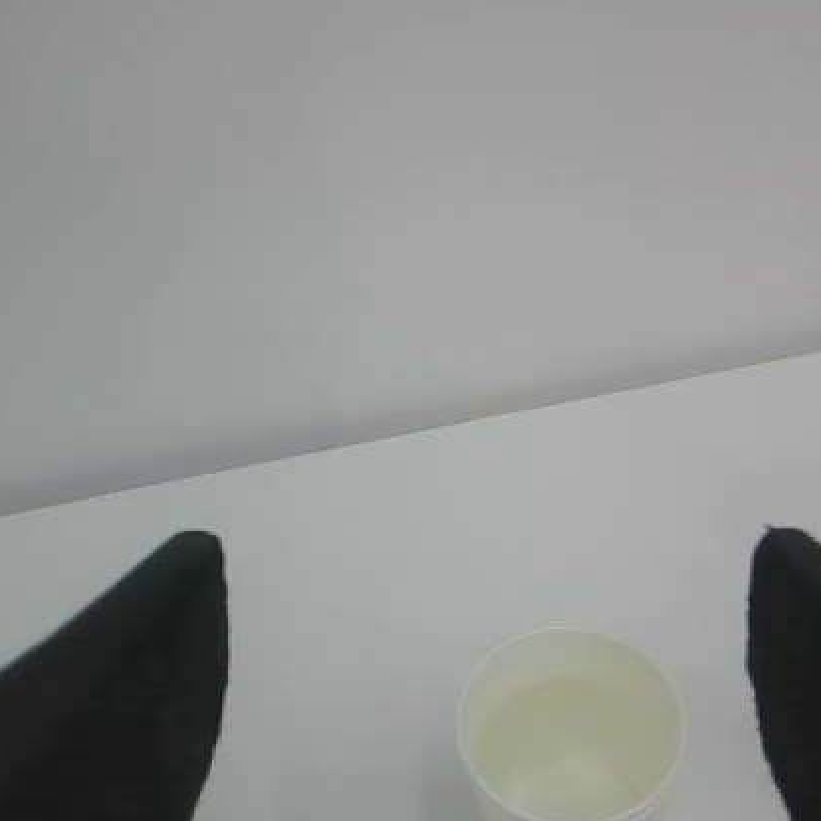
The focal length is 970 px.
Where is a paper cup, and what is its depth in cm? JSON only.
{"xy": [570, 728], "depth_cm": 36.2}
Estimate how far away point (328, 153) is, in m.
0.49
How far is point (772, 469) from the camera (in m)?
0.53
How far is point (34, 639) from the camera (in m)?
0.47
